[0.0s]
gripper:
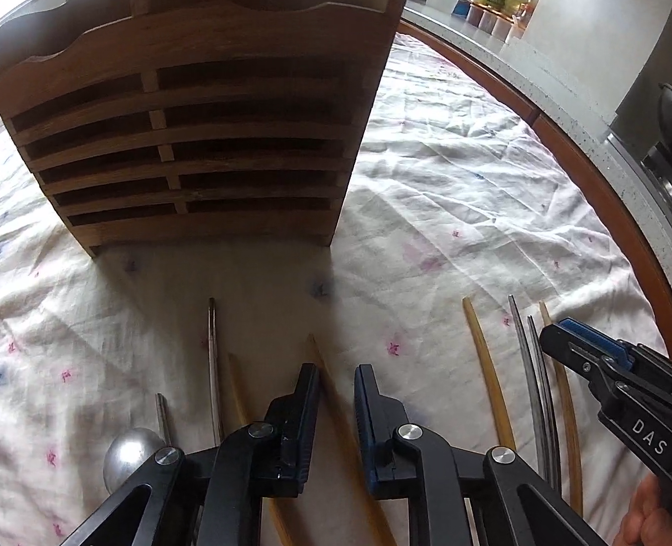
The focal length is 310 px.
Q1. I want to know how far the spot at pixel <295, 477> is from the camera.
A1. ~60 mm

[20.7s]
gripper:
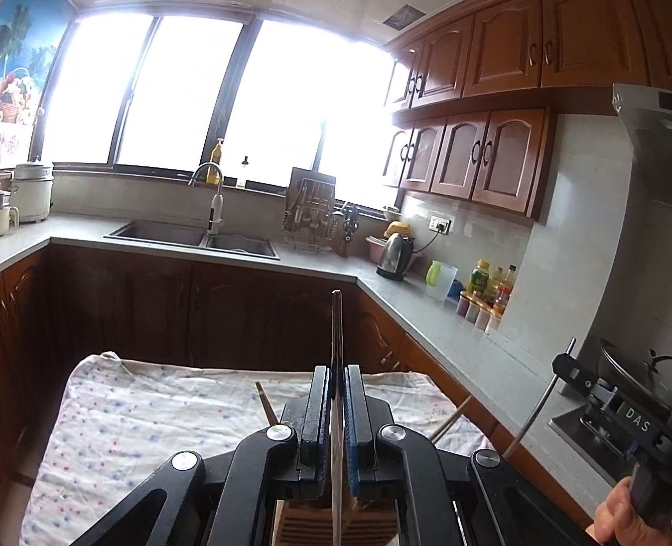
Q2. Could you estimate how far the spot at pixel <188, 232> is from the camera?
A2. ~1498 mm

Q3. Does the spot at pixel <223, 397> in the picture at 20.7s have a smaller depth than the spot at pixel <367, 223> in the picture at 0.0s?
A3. no

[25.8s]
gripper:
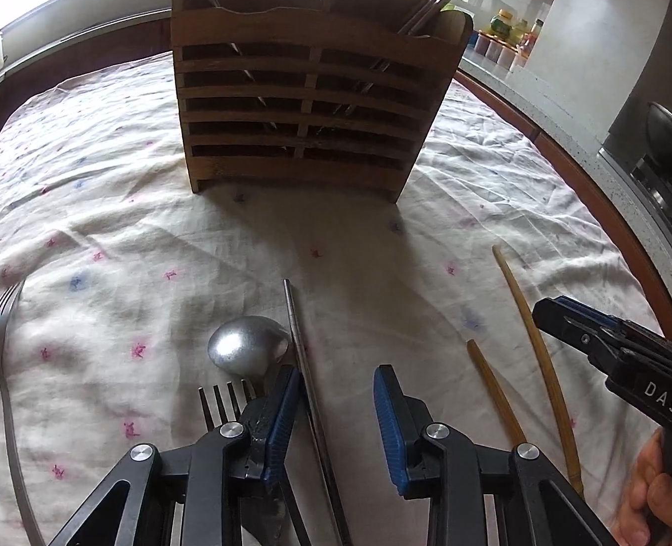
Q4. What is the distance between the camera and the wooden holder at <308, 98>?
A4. ~144 mm

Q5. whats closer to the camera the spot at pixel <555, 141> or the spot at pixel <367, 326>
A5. the spot at pixel <367, 326>

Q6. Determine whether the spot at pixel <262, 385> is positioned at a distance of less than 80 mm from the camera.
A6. no

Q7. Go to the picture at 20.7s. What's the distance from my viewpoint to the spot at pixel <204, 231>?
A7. ~1560 mm

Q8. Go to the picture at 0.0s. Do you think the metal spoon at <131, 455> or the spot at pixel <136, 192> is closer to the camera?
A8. the metal spoon at <131, 455>

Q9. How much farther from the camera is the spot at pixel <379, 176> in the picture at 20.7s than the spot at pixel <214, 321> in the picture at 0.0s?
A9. 1794 mm

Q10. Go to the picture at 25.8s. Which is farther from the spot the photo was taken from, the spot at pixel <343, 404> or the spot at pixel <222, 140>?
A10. the spot at pixel <222, 140>

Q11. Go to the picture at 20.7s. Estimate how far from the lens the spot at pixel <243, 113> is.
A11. ~1689 mm

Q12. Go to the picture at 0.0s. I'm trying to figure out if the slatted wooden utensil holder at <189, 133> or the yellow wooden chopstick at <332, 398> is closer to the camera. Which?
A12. the slatted wooden utensil holder

